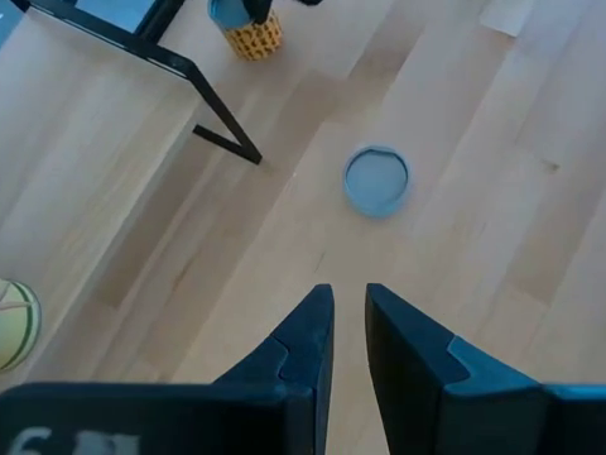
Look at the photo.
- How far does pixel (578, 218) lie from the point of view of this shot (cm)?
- 38.6 cm.
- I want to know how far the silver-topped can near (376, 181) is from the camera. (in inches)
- 15.8 in.
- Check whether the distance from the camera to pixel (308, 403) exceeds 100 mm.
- No.
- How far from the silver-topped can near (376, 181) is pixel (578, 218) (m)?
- 0.196 m.
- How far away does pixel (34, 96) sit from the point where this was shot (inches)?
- 13.3 in.
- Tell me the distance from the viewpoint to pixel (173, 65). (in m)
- 0.284 m.
